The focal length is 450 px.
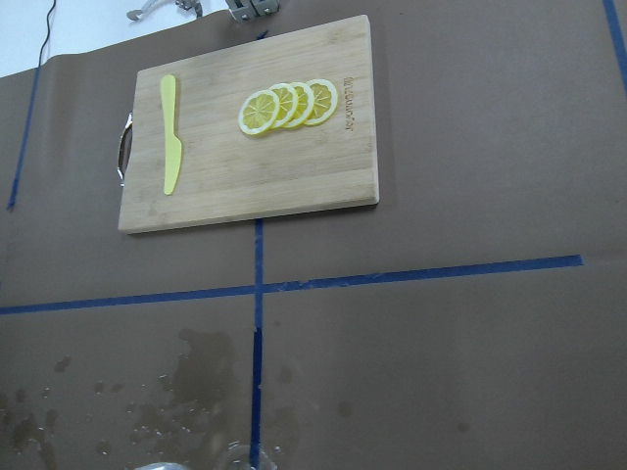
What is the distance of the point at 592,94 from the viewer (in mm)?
453

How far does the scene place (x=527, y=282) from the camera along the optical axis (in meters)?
0.424

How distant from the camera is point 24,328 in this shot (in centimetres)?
59.4

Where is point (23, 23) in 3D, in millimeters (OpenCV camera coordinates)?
(-626, -453, 966)

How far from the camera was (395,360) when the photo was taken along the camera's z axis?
0.441m

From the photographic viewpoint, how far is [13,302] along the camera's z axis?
2.011ft

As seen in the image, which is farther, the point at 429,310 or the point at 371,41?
the point at 371,41

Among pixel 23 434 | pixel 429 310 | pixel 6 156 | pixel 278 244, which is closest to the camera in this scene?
pixel 429 310

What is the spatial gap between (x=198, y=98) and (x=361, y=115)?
0.224m

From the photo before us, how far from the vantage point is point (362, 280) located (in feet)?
1.552

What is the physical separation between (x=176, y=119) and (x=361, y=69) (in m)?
0.246

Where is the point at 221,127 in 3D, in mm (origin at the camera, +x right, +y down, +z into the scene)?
(-116, -132, 565)

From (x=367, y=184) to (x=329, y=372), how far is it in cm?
19.9

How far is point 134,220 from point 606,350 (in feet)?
1.712

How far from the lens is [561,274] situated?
0.417 meters

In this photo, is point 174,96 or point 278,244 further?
point 174,96

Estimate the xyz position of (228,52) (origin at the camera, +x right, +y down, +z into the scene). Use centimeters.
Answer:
(-11.3, -23.9, 59.6)

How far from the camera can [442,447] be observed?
40.8cm

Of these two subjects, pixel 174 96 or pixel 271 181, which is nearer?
pixel 271 181

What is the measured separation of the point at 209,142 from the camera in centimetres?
56.4

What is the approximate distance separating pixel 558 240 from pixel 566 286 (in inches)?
1.72

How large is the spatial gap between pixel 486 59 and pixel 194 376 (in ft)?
1.562

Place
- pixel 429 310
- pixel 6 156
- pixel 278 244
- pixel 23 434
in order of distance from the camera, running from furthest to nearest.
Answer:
1. pixel 6 156
2. pixel 23 434
3. pixel 278 244
4. pixel 429 310
